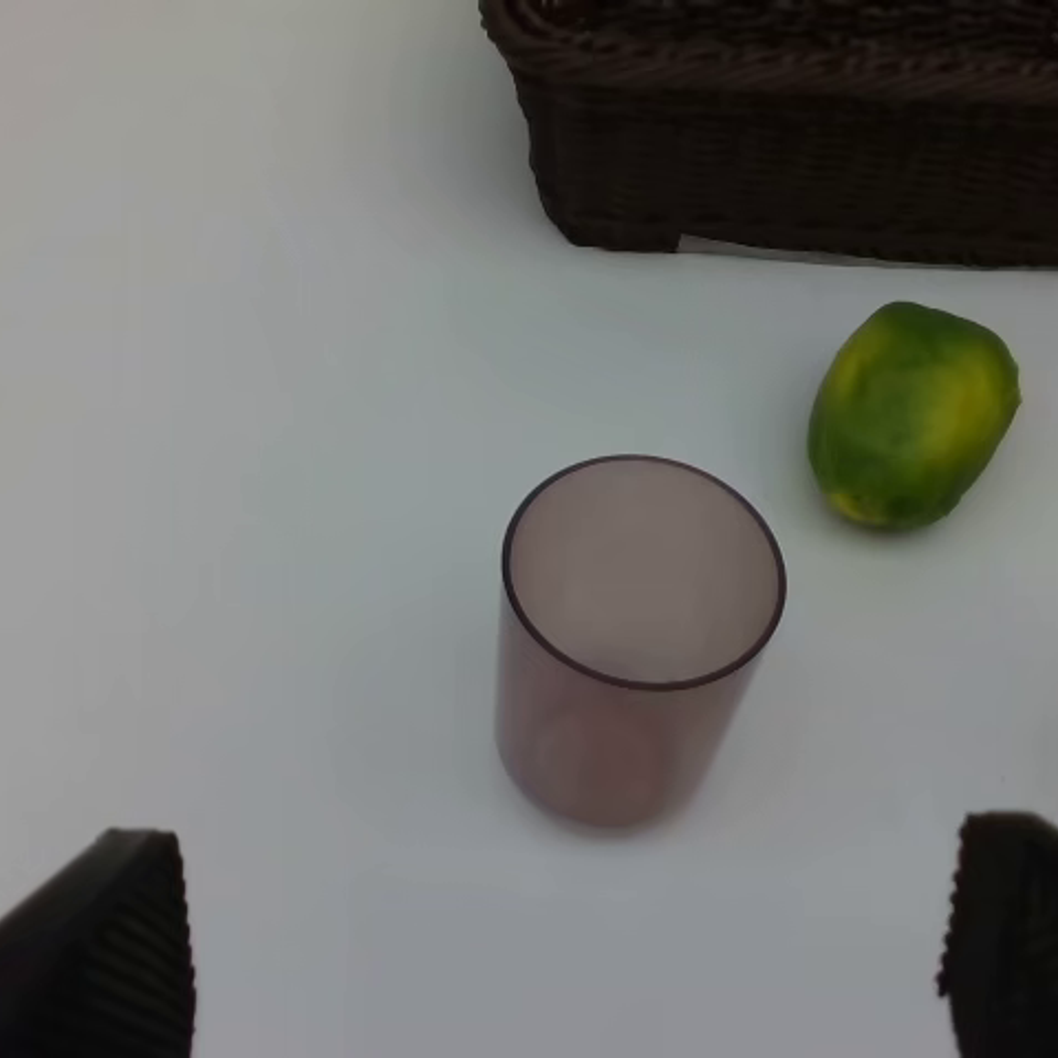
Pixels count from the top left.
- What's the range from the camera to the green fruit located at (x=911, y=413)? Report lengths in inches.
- 16.9 inches.
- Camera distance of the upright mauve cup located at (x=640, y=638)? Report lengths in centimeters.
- 38.6 centimeters.
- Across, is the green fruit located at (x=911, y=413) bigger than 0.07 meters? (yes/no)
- No.
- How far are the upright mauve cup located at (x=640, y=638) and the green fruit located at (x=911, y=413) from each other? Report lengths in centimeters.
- 12.1 centimeters.
